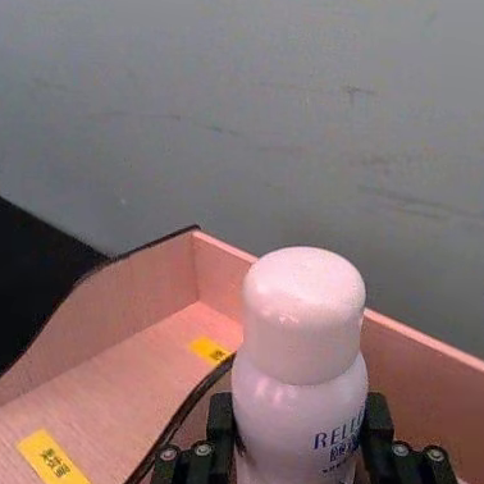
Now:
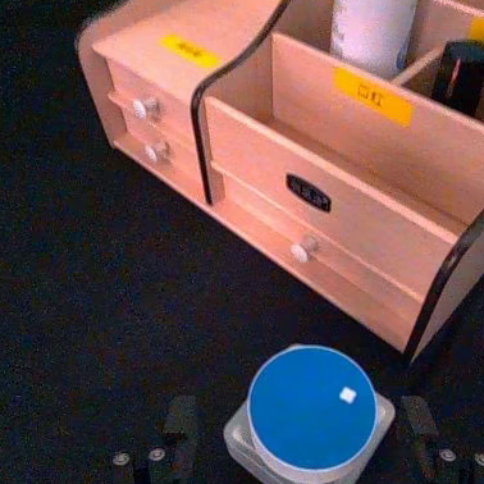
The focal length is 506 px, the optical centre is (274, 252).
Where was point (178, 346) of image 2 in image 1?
out of view
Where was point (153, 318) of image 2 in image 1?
out of view
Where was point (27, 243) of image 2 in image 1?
out of view
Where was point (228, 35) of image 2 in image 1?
[117, 432]
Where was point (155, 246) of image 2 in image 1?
out of view
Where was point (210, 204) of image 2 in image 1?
out of view
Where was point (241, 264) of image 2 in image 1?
out of view
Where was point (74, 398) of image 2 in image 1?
out of view
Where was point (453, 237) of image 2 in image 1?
out of view
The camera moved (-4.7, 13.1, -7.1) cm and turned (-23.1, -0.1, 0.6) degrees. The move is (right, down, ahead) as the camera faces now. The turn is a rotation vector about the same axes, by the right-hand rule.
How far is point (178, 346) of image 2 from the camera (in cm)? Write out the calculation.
In image 1: out of view, so can't triangulate
Depth ≈ 28.7 cm
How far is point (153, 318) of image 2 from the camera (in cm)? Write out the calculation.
In image 1: out of view, so can't triangulate
Depth ≈ 29.9 cm
